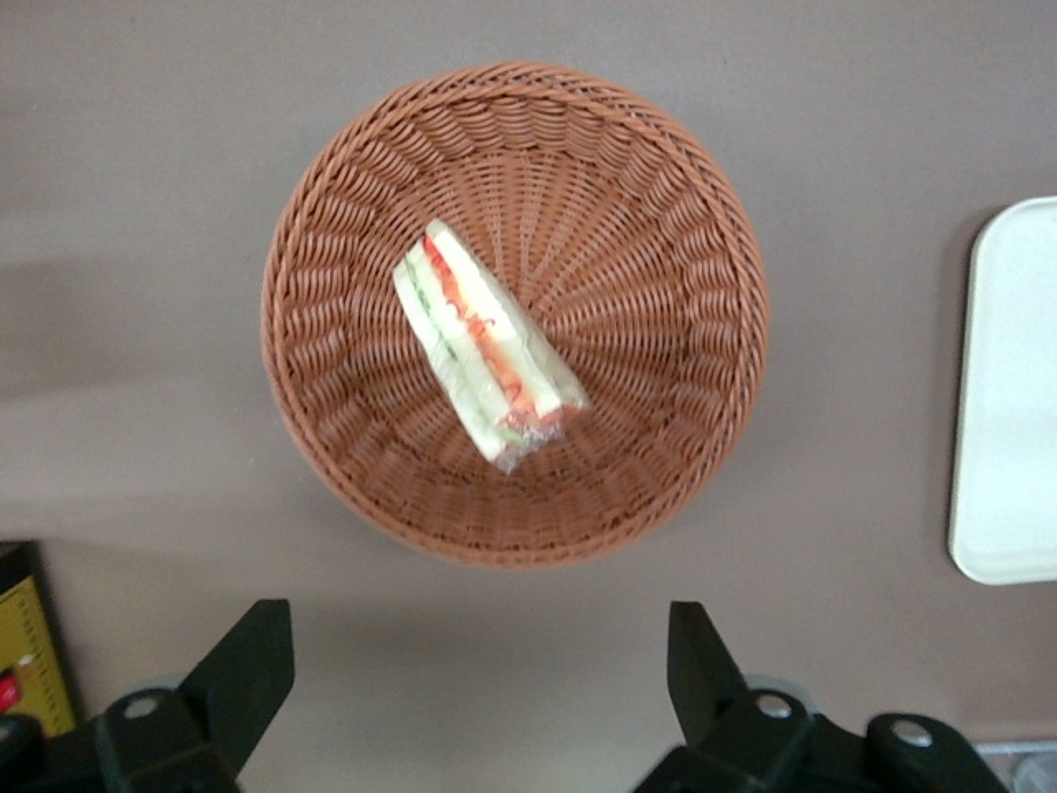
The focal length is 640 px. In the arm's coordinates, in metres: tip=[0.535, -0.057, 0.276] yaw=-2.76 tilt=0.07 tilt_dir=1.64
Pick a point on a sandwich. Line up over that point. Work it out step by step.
Sandwich: pixel (486, 347)
Spot straight below the gripper: (511, 445)
Gap right in the image: about -0.014 m
Gap up in the image: about 0.043 m
Image right, in the arm's axes = (cos(yaw), sin(yaw)) = (cos(-2.76), sin(-2.76)) = (-0.928, -0.372)
Image up, in the arm's axes = (-sin(yaw), cos(yaw)) = (0.372, -0.928)
Move = gap right * image right + gap up * image up = -0.014 * (-0.928, -0.372) + 0.043 * (0.372, -0.928) = (0.029, -0.035) m
Target = tip + move = (0.535, -0.057) + (0.029, -0.035) = (0.564, -0.092) m
Distance to move = sqrt(0.029^2 + (-0.035)^2) = 0.045 m
Already lined up (within 0.02 m)? 0.045 >= 0.02, so no
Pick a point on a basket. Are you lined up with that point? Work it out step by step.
Basket: pixel (694, 213)
Spot straight below the gripper: (511, 445)
Gap right in the image: about 0.100 m
Gap up in the image: about 0.111 m
Image right, in the arm's axes = (cos(yaw), sin(yaw)) = (cos(-2.76), sin(-2.76)) = (-0.928, -0.372)
Image up, in the arm's axes = (-sin(yaw), cos(yaw)) = (0.372, -0.928)
Move = gap right * image right + gap up * image up = 0.100 * (-0.928, -0.372) + 0.111 * (0.372, -0.928) = (-0.052, -0.140) m
Target = tip + move = (0.535, -0.057) + (-0.052, -0.140) = (0.483, -0.197) m
Distance to move = sqrt((-0.052)^2 + (-0.140)^2) = 0.149 m
Lined up (within 0.02 m)? 0.149 >= 0.02, so no
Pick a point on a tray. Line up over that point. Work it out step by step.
Tray: pixel (1006, 413)
Spot straight below the gripper: (511, 445)
Gap right in the image: about 0.331 m
Gap up in the image: about -0.019 m, ignoring height (the point only appears above the landing spot because of the viewpoint)
Image right, in the arm's axes = (cos(yaw), sin(yaw)) = (cos(-2.76), sin(-2.76)) = (-0.928, -0.372)
Image up, in the arm's axes = (-sin(yaw), cos(yaw)) = (0.372, -0.928)
Move = gap right * image right + gap up * image up = 0.331 * (-0.928, -0.372) + (-0.019) * (0.372, -0.928) = (-0.314, -0.106) m
Target = tip + move = (0.535, -0.057) + (-0.314, -0.106) = (0.221, -0.163) m
Distance to move = sqrt((-0.314)^2 + (-0.106)^2) = 0.331 m
Already lined up (within 0.02 m)? 0.331 >= 0.02, so no
